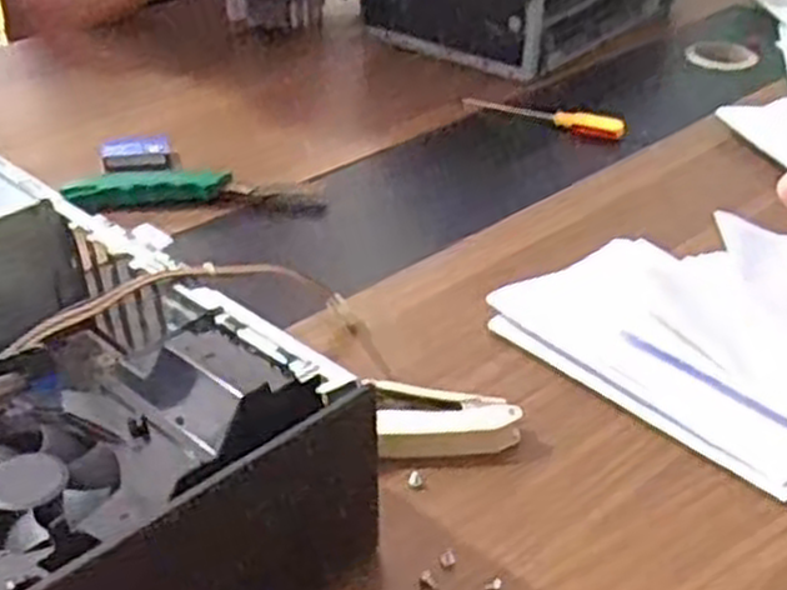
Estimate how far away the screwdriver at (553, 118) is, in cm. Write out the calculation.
Edges: (462, 100), (625, 132)
Actual size parallel to the image plane ~ 14.4 cm
Apparent size = sqrt((625 - 462)**2 + (132 - 100)**2) = 166 px
Focal length ~ 1000 px
Depth = focal length * actual size / apparent size = 1000 * 14.4 / 166 = 86.7 cm
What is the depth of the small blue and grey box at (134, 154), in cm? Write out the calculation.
Edges: (99, 157), (174, 153)
Actual size parallel to the image plane ~ 6.1 cm
Apparent size = sqrt((174 - 99)**2 + (157 - 153)**2) = 75 px
Depth = focal length * actual size / apparent size = 1000 * 6.1 / 75 = 81.3 cm
